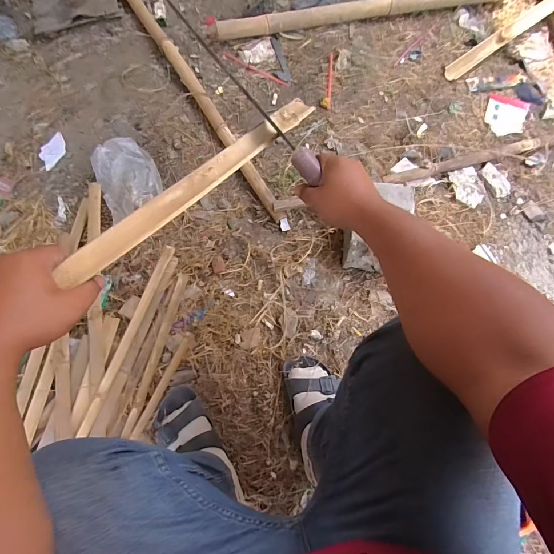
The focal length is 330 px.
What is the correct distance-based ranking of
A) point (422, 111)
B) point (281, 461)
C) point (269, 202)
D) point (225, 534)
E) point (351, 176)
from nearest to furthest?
point (225, 534), point (351, 176), point (281, 461), point (269, 202), point (422, 111)

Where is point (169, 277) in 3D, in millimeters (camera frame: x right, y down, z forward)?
(-260, 3, 787)

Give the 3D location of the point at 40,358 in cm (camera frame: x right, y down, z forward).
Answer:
(-51.6, 17.9, 70.4)

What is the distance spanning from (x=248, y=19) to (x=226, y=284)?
2.601 feet

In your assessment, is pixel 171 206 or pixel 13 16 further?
pixel 13 16

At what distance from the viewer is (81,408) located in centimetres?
66.7

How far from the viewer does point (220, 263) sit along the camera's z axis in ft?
2.667

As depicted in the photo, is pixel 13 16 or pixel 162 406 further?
pixel 13 16

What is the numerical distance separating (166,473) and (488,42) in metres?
1.345

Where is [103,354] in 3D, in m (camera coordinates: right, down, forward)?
(-0.382, 0.173, 0.710)

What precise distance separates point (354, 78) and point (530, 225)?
2.023 feet

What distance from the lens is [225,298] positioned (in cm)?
78.4

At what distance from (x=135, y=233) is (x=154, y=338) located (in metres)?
0.430

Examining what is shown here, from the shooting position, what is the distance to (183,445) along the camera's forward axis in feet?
2.068

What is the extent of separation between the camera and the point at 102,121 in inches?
35.41

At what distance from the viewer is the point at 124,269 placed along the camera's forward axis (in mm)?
807

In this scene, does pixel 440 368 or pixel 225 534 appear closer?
pixel 440 368

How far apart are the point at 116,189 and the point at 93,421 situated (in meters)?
0.530

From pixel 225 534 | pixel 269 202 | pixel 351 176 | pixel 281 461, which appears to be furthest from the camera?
pixel 269 202

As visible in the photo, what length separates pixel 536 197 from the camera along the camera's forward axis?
0.862 metres

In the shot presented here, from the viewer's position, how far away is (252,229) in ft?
2.848

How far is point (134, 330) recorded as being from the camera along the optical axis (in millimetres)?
721

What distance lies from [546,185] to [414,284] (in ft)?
2.659
